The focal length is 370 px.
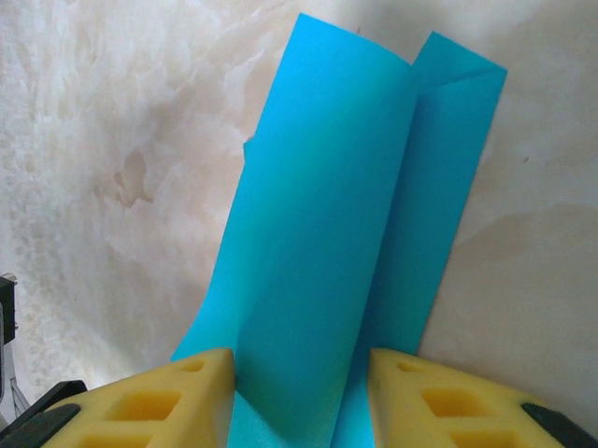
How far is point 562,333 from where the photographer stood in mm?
67

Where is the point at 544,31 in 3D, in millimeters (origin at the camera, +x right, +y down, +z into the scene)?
(43, -35, 64)

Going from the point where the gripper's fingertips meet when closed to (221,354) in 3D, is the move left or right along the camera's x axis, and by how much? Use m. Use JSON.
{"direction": "left", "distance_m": 0.019}

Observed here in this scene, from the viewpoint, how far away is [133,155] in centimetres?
18.3

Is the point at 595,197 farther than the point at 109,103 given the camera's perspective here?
No

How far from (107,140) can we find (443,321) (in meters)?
0.196

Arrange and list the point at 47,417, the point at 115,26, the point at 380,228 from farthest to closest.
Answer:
the point at 115,26 > the point at 380,228 > the point at 47,417

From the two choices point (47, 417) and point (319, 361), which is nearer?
point (47, 417)

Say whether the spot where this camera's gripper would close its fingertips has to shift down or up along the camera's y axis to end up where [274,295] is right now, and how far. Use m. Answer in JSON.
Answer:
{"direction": "up", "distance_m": 0.018}

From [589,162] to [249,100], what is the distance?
9.2cm

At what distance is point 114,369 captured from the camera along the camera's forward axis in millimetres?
243

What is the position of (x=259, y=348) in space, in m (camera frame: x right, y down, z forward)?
(-0.010, 0.031, 0.095)

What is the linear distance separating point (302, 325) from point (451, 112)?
0.192 feet

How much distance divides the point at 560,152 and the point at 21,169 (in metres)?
0.445

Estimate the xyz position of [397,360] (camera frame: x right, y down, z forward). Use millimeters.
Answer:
(22, 30, 82)

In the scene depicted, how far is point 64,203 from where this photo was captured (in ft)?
0.904

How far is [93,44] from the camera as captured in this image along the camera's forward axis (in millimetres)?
200

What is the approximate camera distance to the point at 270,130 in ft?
0.323

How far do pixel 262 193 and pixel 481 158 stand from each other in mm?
56

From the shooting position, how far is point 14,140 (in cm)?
36.8

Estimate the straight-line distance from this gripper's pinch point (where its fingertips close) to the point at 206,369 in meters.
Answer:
0.026

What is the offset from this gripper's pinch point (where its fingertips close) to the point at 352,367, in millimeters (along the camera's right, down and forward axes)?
(14, 2, 5)

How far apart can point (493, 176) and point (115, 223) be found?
200 mm

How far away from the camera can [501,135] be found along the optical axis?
0.070 meters

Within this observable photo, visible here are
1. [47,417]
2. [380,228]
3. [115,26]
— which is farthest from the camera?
[115,26]

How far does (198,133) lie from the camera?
14.1 centimetres

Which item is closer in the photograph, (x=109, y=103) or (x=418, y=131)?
(x=418, y=131)
